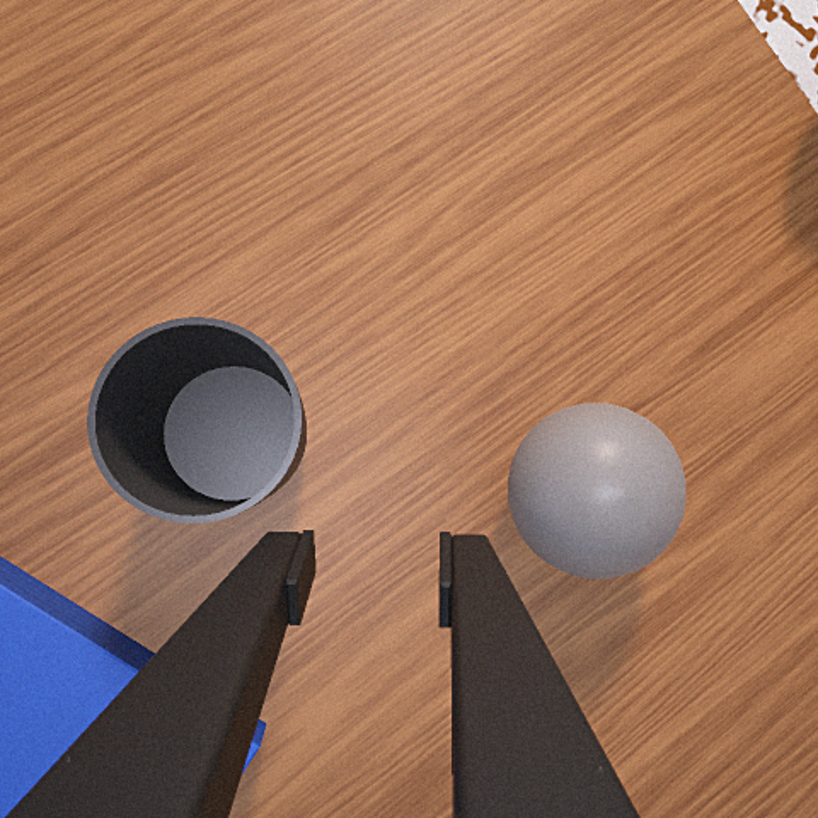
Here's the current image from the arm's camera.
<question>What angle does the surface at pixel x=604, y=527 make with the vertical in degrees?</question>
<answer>65</answer>
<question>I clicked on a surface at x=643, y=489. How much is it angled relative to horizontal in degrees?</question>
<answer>9</answer>
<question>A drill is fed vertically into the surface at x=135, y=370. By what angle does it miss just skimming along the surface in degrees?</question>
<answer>1</answer>
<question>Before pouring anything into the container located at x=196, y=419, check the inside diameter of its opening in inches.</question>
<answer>1.3</answer>
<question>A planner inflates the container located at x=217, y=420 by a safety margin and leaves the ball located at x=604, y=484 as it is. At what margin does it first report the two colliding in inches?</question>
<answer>1.8</answer>
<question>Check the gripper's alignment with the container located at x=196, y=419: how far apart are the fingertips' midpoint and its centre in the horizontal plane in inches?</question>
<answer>1.5</answer>
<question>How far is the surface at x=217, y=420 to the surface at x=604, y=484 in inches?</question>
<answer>3.6</answer>
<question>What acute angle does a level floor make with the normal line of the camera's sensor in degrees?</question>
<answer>83</answer>
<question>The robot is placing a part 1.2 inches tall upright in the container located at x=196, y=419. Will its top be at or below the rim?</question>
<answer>yes</answer>
